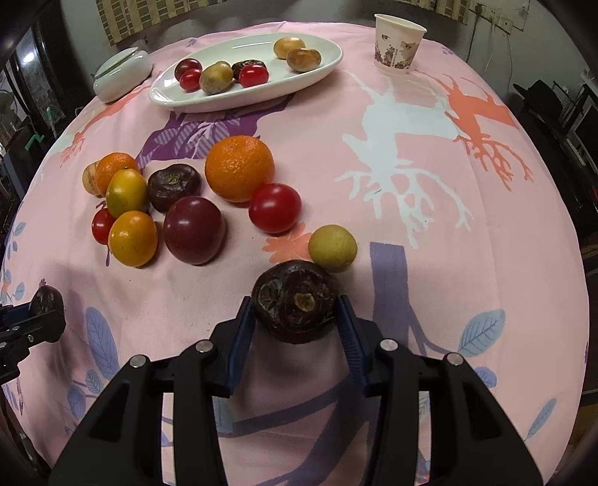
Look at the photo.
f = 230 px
- Test: the green fruit at [331, 247] width greater than 0.06 meters?
- no
- Which is further into the scene, the green fruit at [331, 247] or the white oval plate? Tell me briefly.
- I'd go with the white oval plate.
